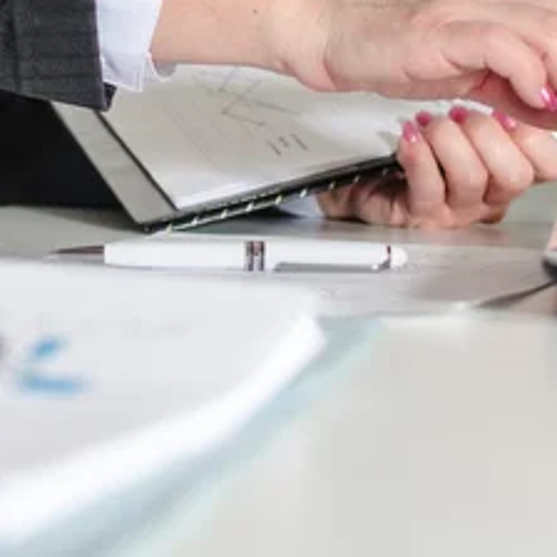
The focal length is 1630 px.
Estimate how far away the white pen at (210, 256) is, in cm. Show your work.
Edge pixels: (59, 250), (405, 263)
True size parallel to the image plane: about 15.0 cm
Size in the image = sqrt((405 - 59)^2 + (263 - 250)^2) = 346 px
Depth = focal length * true size / size in the image = 1630 * 15.0 / 346 = 70.7 cm
